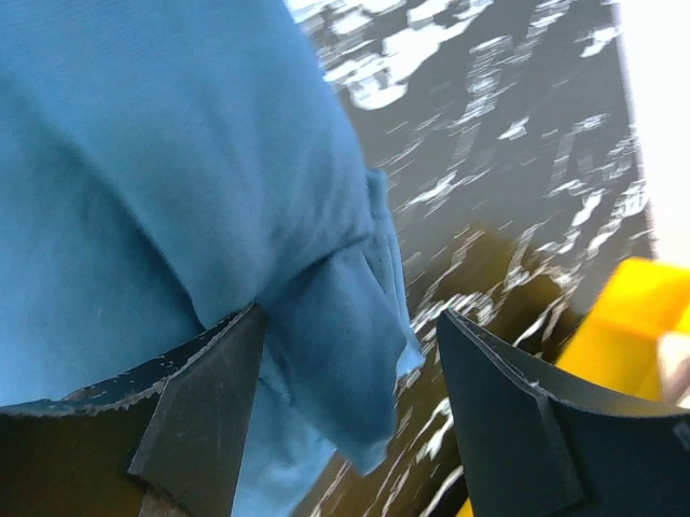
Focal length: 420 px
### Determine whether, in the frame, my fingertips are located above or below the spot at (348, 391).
above

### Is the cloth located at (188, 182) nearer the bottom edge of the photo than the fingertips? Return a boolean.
false

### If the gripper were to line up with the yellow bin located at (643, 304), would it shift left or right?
right

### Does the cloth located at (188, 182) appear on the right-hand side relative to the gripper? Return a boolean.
false

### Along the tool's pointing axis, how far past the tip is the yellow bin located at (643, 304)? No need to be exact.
2 in

